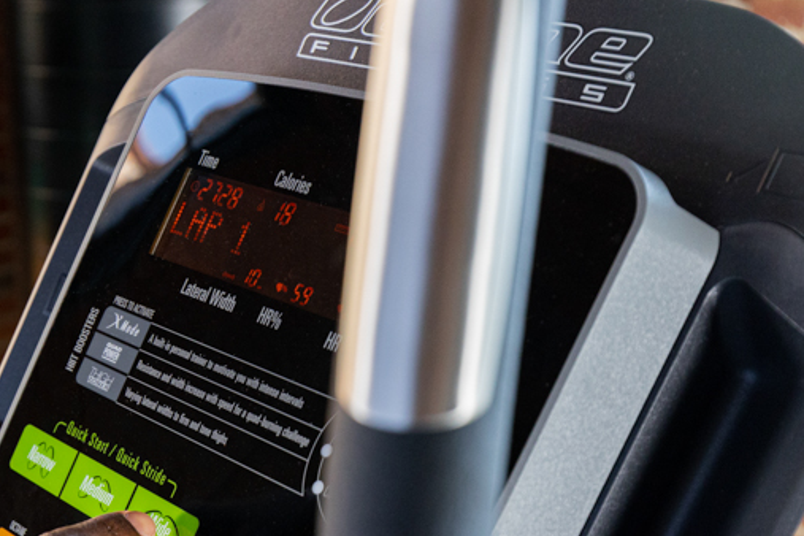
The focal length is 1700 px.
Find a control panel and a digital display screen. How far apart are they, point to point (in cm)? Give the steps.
Control panel: pixel (200, 432), depth ~ 70.0 cm
Digital display screen: pixel (259, 240), depth ~ 70.4 cm
Difference across the image ~ 8.3 cm
Depth difference = 70.4 - 70.0 = 0.4 cm
Distance = sqrt(difference across the image**2 + depth difference**2) = sqrt(8.3**2 + 0.4**2) = 8.3 cm
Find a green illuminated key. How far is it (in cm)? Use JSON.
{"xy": [167, 527], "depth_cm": 70.0}
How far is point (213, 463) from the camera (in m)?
0.69
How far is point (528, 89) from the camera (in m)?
0.41
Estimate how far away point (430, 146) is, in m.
0.41
